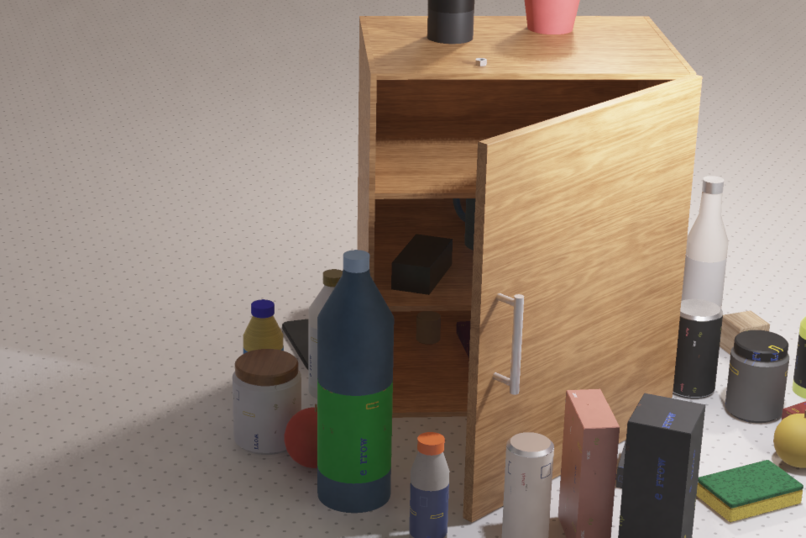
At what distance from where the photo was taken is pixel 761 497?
76.79 inches

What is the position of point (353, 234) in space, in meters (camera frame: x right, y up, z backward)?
(-0.084, 0.058, -2.763)

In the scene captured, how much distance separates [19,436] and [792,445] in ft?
3.182

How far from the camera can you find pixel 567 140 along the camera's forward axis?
1.845m

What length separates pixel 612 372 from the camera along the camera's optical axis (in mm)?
2051

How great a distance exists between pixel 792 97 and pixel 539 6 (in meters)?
1.532

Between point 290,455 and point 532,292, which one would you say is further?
point 290,455

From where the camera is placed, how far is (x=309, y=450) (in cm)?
200.3

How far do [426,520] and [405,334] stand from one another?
1.846 ft

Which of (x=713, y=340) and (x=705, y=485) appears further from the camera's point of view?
(x=713, y=340)

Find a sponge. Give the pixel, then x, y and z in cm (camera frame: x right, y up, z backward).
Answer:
[749,490], at (41.2, -26.3, -196.3)

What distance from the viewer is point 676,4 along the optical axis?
4.285 m

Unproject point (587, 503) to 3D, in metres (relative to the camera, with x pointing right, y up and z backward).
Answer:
(0.205, -0.261, -1.838)

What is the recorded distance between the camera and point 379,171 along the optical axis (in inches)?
83.45

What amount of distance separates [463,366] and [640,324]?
32.1 cm

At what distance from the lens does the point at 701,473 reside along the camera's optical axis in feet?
6.721

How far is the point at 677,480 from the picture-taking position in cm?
177.9

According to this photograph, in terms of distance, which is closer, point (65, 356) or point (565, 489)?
point (565, 489)
